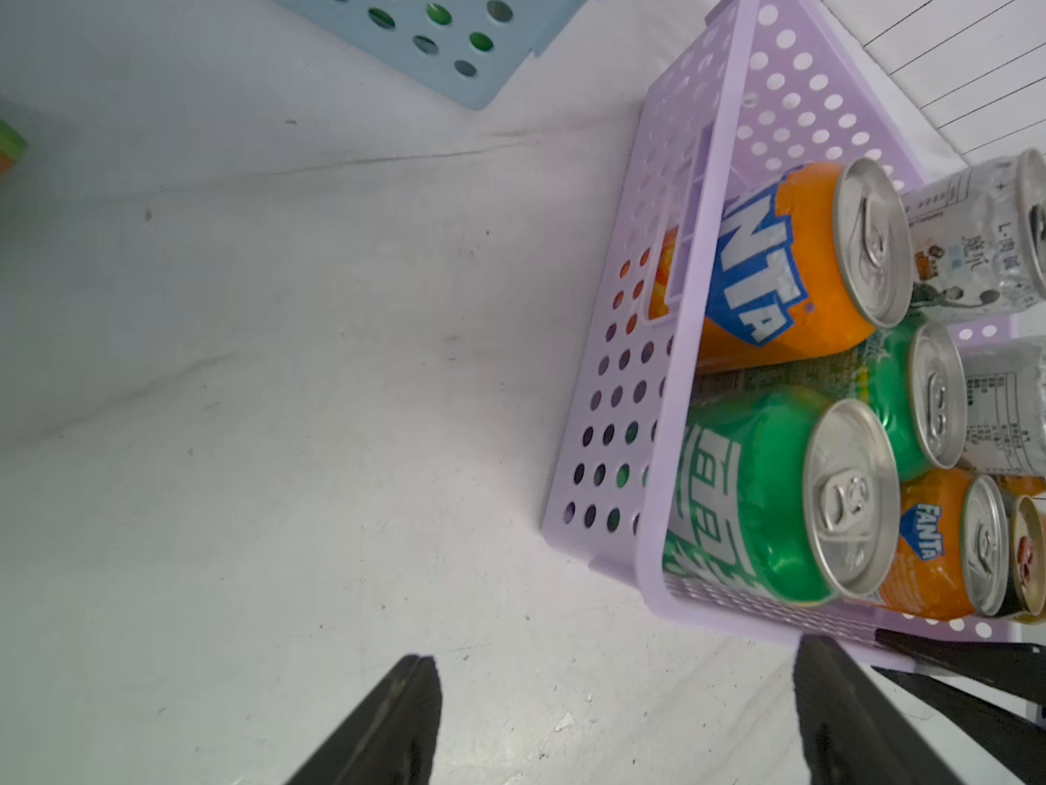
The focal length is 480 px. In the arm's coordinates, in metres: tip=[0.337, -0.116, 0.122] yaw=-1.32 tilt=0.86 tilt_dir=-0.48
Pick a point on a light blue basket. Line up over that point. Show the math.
Light blue basket: at (429, 33)
Where the gripper would land: (416, 575)
Offset right in the image ≈ -0.016 m (measured parallel to the ground, though from here the point appears right of the landing spot)
Offset up in the image ≈ 0.171 m
Image right, in the arm's axes = (cos(yaw), sin(yaw)) = (cos(-1.32), sin(-1.32)) = (0.248, -0.969)
Image up, in the arm's axes = (-sin(yaw), cos(yaw)) = (0.969, 0.248)
Move = offset right × image right + offset up × image up = -0.016 × (0.248, -0.969) + 0.171 × (0.969, 0.248) = (0.162, 0.058) m
New position = tip + move = (0.337, -0.116) + (0.162, 0.058) = (0.499, -0.058) m
Distance to move = √(0.162² + 0.058²) = 0.172 m
Lined up to begin with (within 0.02 m)? 0.172 ≥ 0.02, so no
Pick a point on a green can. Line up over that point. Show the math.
Green can: at (771, 493)
Where the gripper would land: (416, 575)
Offset right in the image ≈ 0.075 m
Offset up in the image ≈ 0.029 m
Image right, in the arm's axes = (cos(yaw), sin(yaw)) = (cos(-1.32), sin(-1.32)) = (0.248, -0.969)
Image up, in the arm's axes = (-sin(yaw), cos(yaw)) = (0.969, 0.248)
Move = offset right × image right + offset up × image up = 0.075 × (0.248, -0.969) + 0.029 × (0.969, 0.248) = (0.047, -0.065) m
New position = tip + move = (0.337, -0.116) + (0.047, -0.065) = (0.384, -0.181) m
Distance to move = √(0.047² + (-0.065)²) = 0.080 m
Lined up to begin with (within 0.02 m)? 0.080 ≥ 0.02, so no
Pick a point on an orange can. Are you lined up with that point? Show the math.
Orange can: at (794, 264)
Where the gripper would land: (416, 575)
Offset right in the image ≈ 0.096 m
Offset up in the image ≈ 0.103 m
Image right, in the arm's axes = (cos(yaw), sin(yaw)) = (cos(-1.32), sin(-1.32)) = (0.248, -0.969)
Image up, in the arm's axes = (-sin(yaw), cos(yaw)) = (0.969, 0.248)
Move = offset right × image right + offset up × image up = 0.096 × (0.248, -0.969) + 0.103 × (0.969, 0.248) = (0.124, -0.067) m
New position = tip + move = (0.337, -0.116) + (0.124, -0.067) = (0.461, -0.183) m
Distance to move = √(0.124² + (-0.067)²) = 0.141 m
Lined up (within 0.02 m)? 0.141 ≥ 0.02, so no
